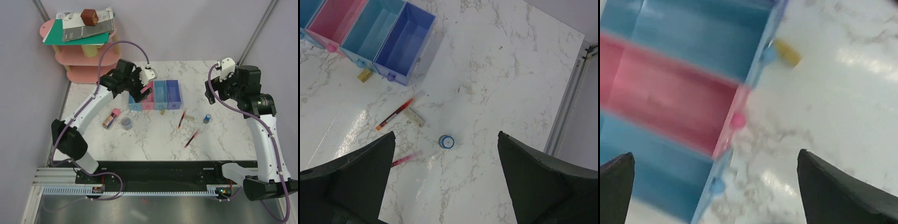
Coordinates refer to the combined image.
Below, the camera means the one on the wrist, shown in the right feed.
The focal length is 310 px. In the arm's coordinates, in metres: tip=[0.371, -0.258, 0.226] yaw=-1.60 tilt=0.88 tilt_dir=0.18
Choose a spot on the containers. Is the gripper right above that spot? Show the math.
Containers: pixel (689, 55)
Where the gripper would land: (760, 130)
Offset right in the image ≈ -0.083 m
Offset up in the image ≈ 0.089 m
Image right, in the arm's axes = (cos(yaw), sin(yaw)) = (cos(-1.60), sin(-1.60)) = (-0.029, -1.000)
Image up, in the arm's axes = (-sin(yaw), cos(yaw)) = (1.000, -0.029)
Move = offset right * image right + offset up * image up = -0.083 * (-0.029, -1.000) + 0.089 * (1.000, -0.029) = (0.091, 0.080) m
Target = tip + move = (0.371, -0.258) + (0.091, 0.080) = (0.462, -0.178) m
Length of the move = sqrt(0.091^2 + 0.080^2) = 0.121 m
Lined up (within 0.02 m)? 0.121 >= 0.02, so no
